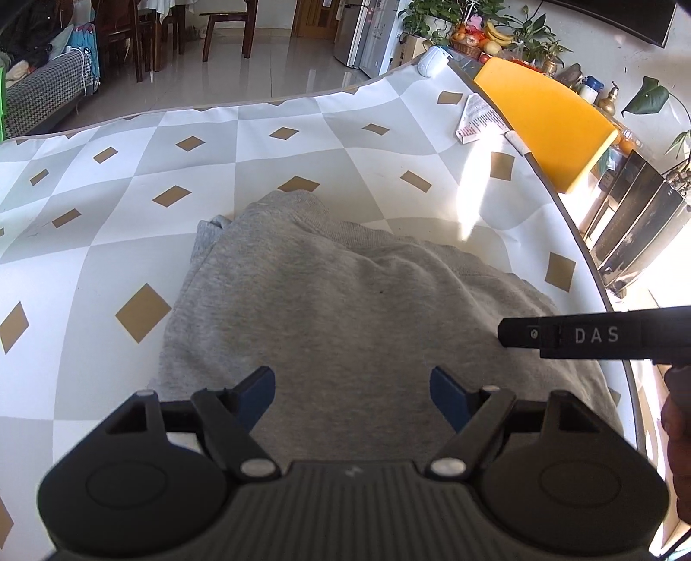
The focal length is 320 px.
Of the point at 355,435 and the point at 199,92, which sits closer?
the point at 355,435

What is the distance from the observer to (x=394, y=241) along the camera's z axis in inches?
12.30

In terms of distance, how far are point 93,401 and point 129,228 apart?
0.203m

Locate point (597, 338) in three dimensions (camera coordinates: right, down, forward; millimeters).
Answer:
(97, 16, 100)

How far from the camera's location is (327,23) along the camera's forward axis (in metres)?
3.184

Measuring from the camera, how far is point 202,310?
19.4cm

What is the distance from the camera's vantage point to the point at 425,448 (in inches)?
6.54

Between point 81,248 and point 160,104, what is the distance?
1501mm

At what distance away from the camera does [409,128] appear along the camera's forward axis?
556 millimetres

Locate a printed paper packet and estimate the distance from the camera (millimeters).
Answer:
(477,119), 460 millimeters

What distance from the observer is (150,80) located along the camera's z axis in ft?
4.755

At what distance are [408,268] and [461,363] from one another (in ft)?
0.306

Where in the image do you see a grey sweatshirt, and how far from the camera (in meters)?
(346, 302), 0.218 meters

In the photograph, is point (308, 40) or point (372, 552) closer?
point (372, 552)

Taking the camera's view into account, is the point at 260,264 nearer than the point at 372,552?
No

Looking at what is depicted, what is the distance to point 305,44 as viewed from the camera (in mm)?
2662

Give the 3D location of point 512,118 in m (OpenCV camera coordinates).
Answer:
(0.275, -0.309, 0.442)

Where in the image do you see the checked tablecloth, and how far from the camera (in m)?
(108, 194), 0.349 m

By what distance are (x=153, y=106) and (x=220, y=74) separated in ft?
2.218

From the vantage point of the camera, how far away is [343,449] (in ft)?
0.548
